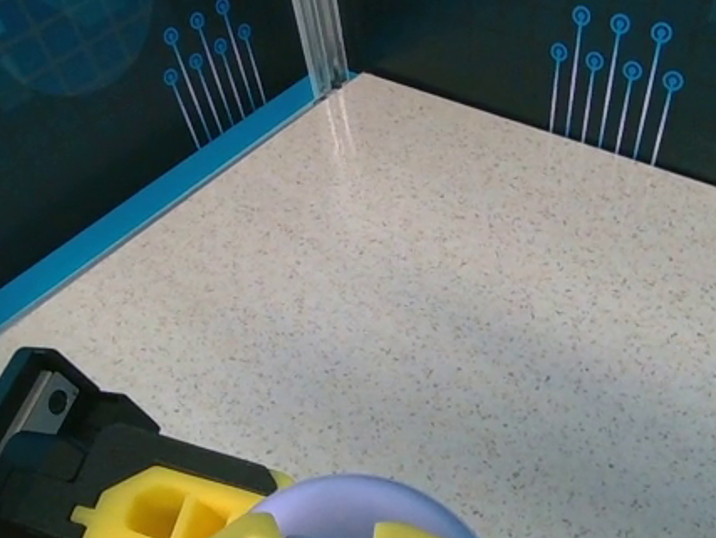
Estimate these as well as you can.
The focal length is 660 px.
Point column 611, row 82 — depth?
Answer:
Around 63.6 centimetres.
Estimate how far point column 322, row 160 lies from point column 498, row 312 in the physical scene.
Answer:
roughly 28.9 centimetres
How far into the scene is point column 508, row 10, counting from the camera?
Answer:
It's 66.9 centimetres away.
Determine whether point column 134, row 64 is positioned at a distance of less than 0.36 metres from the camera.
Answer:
no
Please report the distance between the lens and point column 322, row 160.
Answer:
I'd estimate 73.5 centimetres.
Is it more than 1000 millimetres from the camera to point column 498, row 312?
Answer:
no
